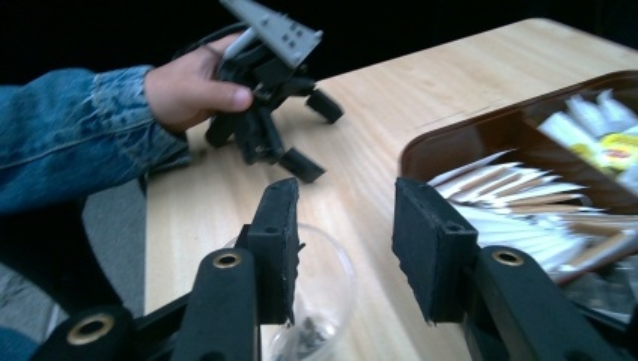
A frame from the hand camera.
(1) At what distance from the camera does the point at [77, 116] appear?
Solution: 251 mm
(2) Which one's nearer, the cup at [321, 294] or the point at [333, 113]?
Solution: The cup at [321, 294]
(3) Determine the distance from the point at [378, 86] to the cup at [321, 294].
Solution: 286 mm
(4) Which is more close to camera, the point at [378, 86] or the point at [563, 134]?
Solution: The point at [563, 134]
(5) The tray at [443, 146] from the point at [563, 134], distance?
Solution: 98 mm
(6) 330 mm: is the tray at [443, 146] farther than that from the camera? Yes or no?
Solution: No
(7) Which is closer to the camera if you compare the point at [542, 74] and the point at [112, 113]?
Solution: The point at [112, 113]
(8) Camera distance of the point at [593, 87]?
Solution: 275 mm
